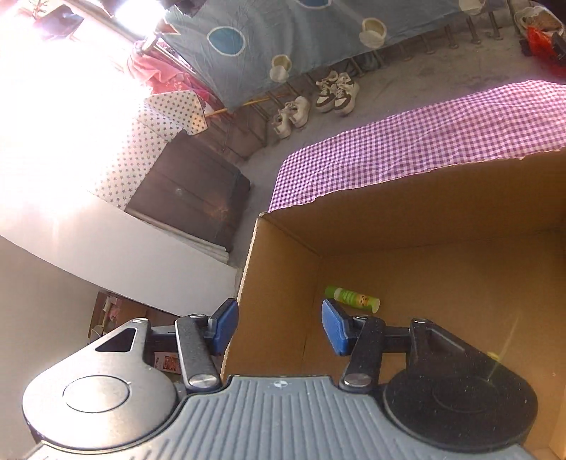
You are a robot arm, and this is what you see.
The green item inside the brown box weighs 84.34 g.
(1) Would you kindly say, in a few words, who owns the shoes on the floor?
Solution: Sorry, the photo can't show that.
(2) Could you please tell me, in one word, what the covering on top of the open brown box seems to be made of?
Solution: Fabric
(3) At what distance from the camera does the open cardboard box near x=425, y=212 appear?
Solution: 19.2 centimeters
(4) What's the depth of the spot at pixel x=483, y=387 in this frame?
Solution: 4.3 centimeters
(5) how far is it the spot at pixel x=474, y=372 to the open cardboard box near x=425, y=212
Solution: 16.8 centimeters
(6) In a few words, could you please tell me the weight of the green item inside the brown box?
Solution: It weighs 84.34 g.
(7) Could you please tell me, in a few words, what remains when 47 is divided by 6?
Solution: The remainder is 5.
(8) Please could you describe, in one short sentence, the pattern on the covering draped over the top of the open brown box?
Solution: It has a small purple and white checked pattern.
(9) From the camera, how far is the dark cabinet near x=191, y=191?
Solution: 113.6 centimeters
